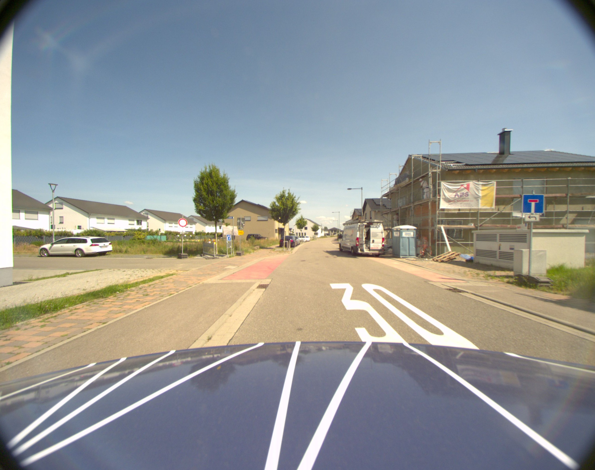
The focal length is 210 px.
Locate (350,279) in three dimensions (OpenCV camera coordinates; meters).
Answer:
(1.96, 1.60, 7.96)

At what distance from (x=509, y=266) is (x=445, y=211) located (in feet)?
20.7

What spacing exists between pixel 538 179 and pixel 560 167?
1145mm

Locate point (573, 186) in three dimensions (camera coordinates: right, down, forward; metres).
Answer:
(18.31, -3.43, 13.95)

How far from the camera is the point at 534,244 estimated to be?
27.2 feet

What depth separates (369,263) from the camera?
1243 centimetres

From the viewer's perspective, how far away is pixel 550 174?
551 inches

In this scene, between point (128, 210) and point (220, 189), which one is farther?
point (128, 210)

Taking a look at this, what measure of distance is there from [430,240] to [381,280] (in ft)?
29.7

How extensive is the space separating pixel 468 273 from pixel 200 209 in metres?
15.1

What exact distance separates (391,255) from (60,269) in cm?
2025

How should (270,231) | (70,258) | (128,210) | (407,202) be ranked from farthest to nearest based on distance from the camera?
(128,210), (270,231), (407,202), (70,258)

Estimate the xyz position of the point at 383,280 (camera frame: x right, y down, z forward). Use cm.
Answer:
(315, 162, 779)

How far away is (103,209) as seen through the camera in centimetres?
4604

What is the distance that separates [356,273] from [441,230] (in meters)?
8.75

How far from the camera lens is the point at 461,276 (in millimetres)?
8736

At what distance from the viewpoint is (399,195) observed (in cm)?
2255

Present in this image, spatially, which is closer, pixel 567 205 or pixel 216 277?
pixel 216 277

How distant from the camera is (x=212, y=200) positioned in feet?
45.5

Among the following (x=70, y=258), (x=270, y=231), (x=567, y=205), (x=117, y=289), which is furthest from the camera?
(x=270, y=231)

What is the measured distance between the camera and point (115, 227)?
46238 millimetres

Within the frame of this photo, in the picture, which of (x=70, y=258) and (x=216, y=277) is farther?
(x=70, y=258)

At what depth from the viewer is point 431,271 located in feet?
32.6
